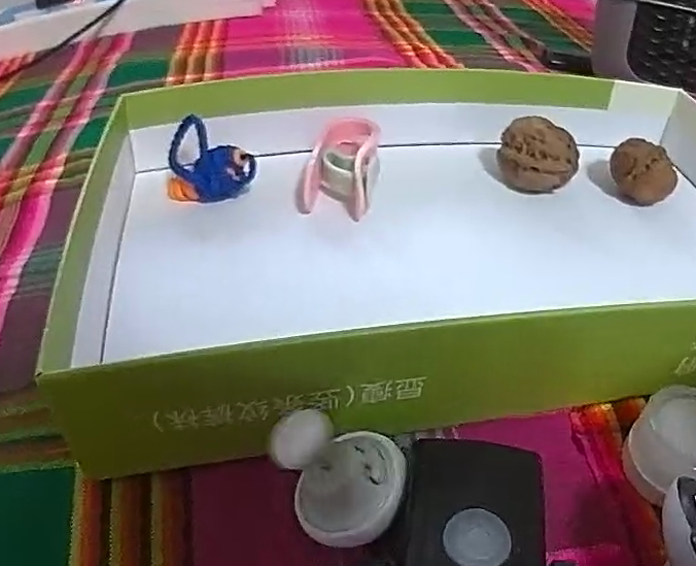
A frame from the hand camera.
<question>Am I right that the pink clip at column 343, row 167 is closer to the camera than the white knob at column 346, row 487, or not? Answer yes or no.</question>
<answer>no</answer>
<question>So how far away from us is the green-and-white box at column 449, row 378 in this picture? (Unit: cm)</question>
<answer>It's about 13.5 centimeters away.</answer>
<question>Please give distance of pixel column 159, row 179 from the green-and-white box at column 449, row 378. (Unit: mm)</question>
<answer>Estimated: 154 millimeters.</answer>
